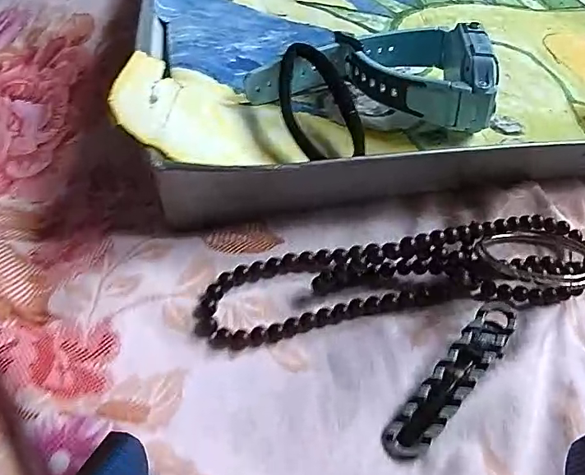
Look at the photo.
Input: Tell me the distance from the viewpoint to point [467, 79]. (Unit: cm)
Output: Point [467, 79] sits about 19.6 cm away.
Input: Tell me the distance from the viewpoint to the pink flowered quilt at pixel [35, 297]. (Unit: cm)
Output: The pink flowered quilt at pixel [35, 297] sits about 16.2 cm away.
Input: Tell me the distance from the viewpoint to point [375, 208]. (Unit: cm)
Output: Point [375, 208] sits about 19.4 cm away.
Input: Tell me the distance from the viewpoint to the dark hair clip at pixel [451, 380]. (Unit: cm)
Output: The dark hair clip at pixel [451, 380] sits about 14.3 cm away.
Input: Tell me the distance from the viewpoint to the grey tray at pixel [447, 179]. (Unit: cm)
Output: The grey tray at pixel [447, 179] sits about 18.7 cm away.
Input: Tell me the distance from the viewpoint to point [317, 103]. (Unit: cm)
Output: Point [317, 103] sits about 23.4 cm away.
